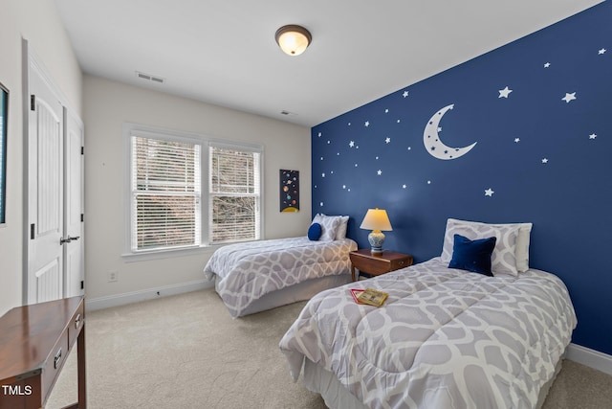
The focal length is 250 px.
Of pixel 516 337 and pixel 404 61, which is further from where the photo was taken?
pixel 404 61

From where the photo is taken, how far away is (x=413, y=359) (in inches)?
44.1

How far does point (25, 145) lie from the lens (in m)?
1.44

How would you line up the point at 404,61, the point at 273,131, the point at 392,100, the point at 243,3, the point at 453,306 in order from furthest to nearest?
1. the point at 273,131
2. the point at 392,100
3. the point at 404,61
4. the point at 243,3
5. the point at 453,306

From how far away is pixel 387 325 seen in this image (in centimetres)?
131

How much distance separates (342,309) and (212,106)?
3458 mm

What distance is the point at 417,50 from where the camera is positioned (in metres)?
2.48

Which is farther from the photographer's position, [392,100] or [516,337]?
[392,100]

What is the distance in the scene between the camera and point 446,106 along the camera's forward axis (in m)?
2.85

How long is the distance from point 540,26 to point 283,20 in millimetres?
2183

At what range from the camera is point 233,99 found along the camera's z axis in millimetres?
3572

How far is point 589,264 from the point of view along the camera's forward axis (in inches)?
78.4

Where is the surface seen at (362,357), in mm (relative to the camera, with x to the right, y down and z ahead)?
(285, 767, 1277)

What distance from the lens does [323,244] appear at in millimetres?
3516

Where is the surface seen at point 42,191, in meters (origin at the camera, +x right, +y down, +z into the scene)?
(-1.80, -0.09, 1.74)

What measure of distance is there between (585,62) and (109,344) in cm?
458

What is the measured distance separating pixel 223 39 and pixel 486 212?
2.99 meters

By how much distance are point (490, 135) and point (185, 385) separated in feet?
11.0

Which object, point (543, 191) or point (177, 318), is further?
point (177, 318)

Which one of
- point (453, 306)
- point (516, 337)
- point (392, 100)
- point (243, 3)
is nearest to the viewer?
point (516, 337)

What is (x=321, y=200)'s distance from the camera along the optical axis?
15.1 ft

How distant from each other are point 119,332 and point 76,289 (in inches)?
28.1

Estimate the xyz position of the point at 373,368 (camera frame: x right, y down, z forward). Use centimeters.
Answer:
(32, 78, 122)
